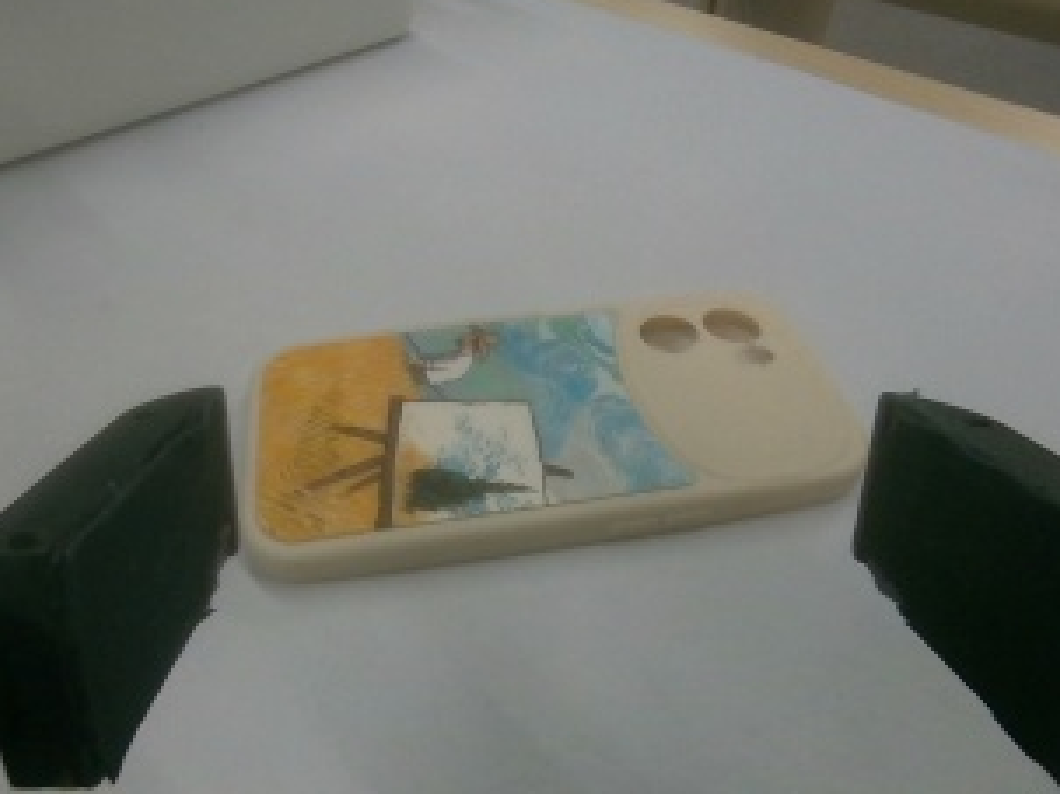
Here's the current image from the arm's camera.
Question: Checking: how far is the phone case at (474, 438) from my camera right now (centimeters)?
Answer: About 20.9cm.

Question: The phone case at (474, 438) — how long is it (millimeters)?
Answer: around 166mm

